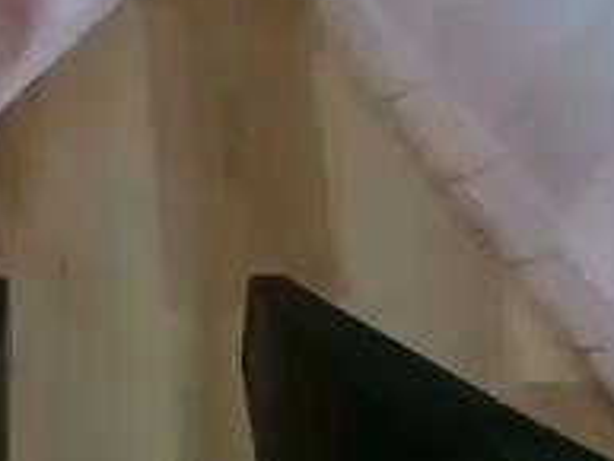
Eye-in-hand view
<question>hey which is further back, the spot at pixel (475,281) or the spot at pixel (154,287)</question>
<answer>spot at pixel (475,281)</answer>
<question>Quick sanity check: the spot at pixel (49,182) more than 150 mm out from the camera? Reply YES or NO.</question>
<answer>YES.</answer>
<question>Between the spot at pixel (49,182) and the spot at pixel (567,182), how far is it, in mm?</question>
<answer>111</answer>
